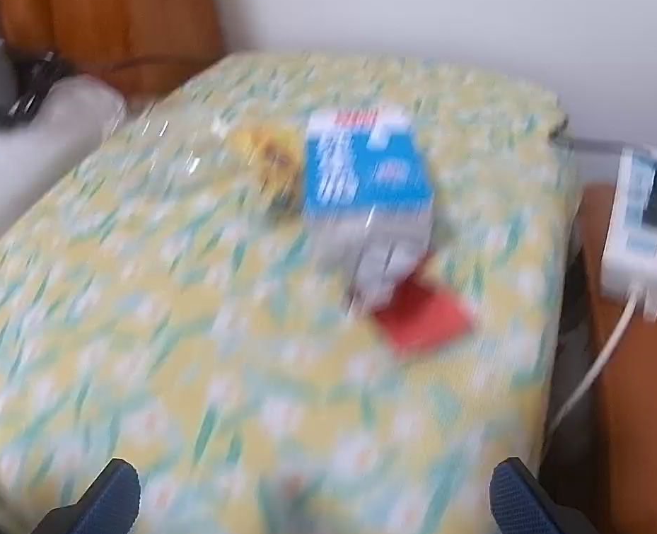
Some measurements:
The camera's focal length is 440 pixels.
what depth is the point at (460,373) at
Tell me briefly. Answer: That's 18.7 cm.
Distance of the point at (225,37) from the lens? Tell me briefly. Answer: Roughly 54.2 cm from the viewpoint.
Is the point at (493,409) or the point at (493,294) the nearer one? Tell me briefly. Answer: The point at (493,409) is nearer.
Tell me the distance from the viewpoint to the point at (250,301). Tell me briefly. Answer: 22.5 cm or so.
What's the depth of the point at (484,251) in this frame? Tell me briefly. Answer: 23.9 cm from the camera.
